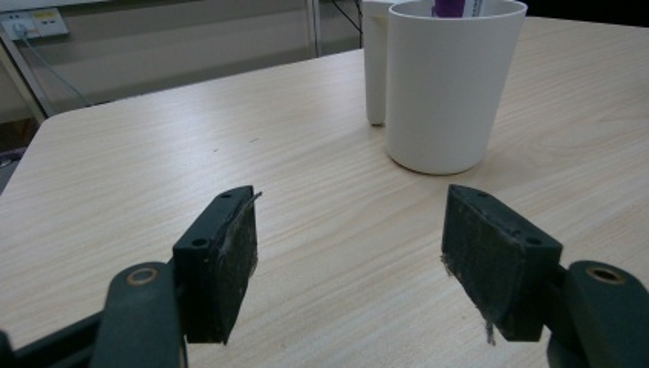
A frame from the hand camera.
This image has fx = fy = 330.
* **distance from camera to the surface at (x=163, y=138):** 0.30m
* **viewer distance to the surface at (x=417, y=109):** 0.20m
* **straight-line distance the surface at (x=196, y=310) to the surface at (x=446, y=282):** 0.12m
* **camera range to the surface at (x=547, y=115):** 0.28m
* **Euclidean the surface at (x=230, y=37)–the surface at (x=163, y=138):** 1.35m
* **closer: the surface at (x=196, y=310) or the surface at (x=230, y=37):** The surface at (x=196, y=310)
